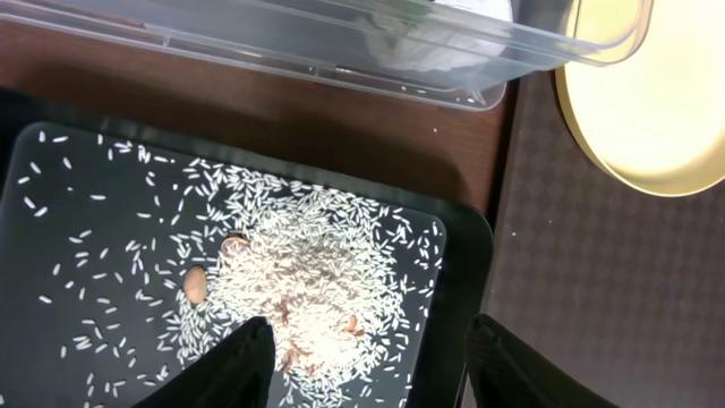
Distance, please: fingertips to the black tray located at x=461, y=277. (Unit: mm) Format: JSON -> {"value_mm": 153}
